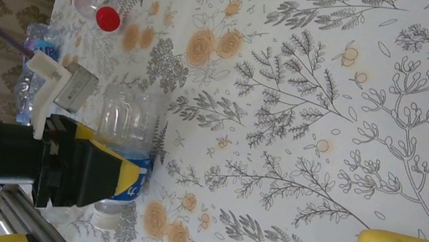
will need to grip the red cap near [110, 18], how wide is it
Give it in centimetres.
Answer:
3.3cm
